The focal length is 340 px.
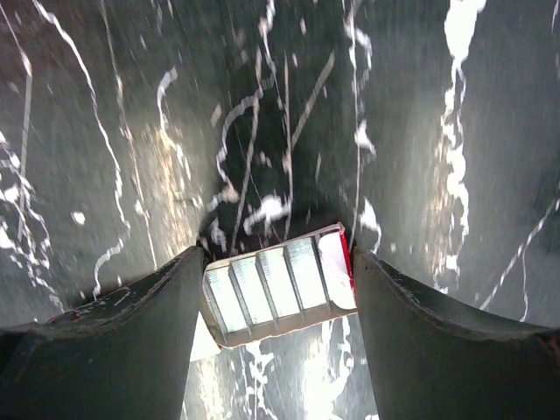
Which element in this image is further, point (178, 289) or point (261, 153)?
point (261, 153)

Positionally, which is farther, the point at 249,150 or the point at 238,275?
the point at 238,275

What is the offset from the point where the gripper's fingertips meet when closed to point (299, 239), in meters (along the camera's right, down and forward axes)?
(0.009, -0.008, 0.001)

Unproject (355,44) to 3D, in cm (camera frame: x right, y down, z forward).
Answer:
(2.6, -6.1, 12.2)

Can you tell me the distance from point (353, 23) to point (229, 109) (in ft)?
0.178

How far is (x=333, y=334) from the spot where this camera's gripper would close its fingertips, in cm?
5.2

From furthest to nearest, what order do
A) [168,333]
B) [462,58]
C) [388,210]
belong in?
[388,210] > [462,58] > [168,333]

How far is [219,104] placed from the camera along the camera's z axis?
0.426 feet

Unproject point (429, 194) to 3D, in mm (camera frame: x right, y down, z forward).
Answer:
(61, -8, 143)

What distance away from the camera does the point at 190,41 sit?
0.122 m

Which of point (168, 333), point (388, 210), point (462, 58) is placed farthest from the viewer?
point (388, 210)

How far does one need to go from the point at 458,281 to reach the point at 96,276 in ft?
0.549

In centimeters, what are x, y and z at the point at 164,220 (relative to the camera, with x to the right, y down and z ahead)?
(-5.1, 0.3, 14.7)

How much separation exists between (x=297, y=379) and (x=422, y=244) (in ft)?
0.313

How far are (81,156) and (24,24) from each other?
48 millimetres

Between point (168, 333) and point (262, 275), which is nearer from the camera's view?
point (168, 333)

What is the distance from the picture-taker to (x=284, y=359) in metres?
0.174

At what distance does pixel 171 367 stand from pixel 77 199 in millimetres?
85

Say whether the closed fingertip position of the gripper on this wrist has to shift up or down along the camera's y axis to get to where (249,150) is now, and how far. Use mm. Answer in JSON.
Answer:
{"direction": "up", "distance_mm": 45}

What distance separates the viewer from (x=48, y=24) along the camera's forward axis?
0.392 ft

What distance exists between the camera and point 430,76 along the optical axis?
0.126m

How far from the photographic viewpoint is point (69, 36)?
0.121 metres

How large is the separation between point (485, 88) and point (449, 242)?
0.064 meters

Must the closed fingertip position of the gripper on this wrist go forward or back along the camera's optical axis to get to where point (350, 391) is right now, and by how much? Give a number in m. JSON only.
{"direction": "forward", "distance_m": 0.034}

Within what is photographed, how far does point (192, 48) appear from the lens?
12.3cm

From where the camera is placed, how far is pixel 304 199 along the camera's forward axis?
0.143 m

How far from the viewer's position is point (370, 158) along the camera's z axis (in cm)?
13.7
